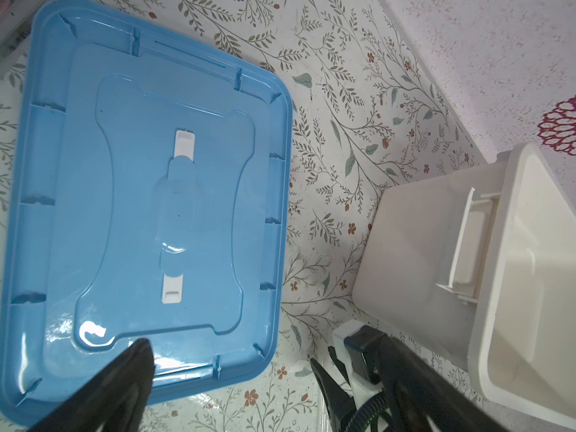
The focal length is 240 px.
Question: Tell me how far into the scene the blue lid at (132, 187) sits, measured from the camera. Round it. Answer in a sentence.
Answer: The photo places the blue lid at (132, 187) at a depth of 9 inches.

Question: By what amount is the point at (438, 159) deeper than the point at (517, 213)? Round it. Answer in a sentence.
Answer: The point at (438, 159) is more remote from the camera than the point at (517, 213) by 5 inches.

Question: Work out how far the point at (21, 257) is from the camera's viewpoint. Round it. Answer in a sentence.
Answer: The point at (21, 257) lies at roughly 7 inches from the camera.

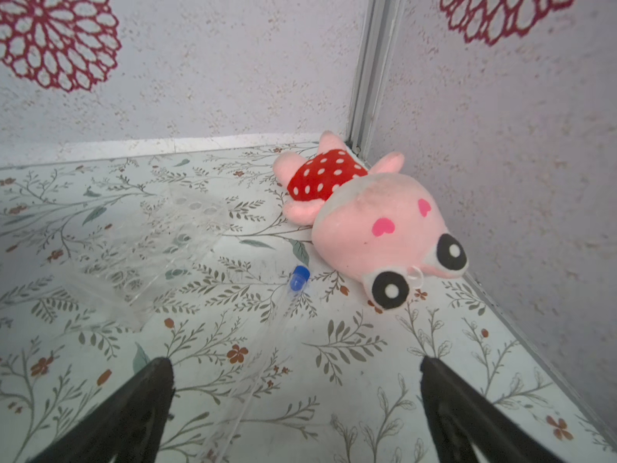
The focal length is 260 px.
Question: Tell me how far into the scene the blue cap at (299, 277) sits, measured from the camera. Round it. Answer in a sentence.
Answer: The photo places the blue cap at (299, 277) at a depth of 9 inches.

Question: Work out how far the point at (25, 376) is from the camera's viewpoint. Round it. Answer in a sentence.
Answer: The point at (25, 376) lies at roughly 7 inches from the camera.

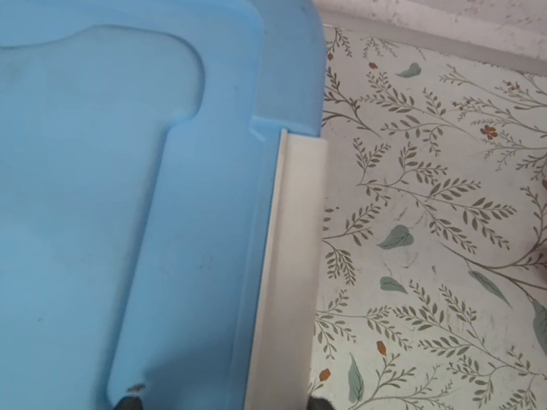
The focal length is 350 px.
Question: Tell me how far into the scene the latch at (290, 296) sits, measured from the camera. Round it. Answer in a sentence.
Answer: The photo places the latch at (290, 296) at a depth of 4 inches.

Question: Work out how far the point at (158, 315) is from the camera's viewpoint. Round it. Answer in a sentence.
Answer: The point at (158, 315) lies at roughly 4 inches from the camera.

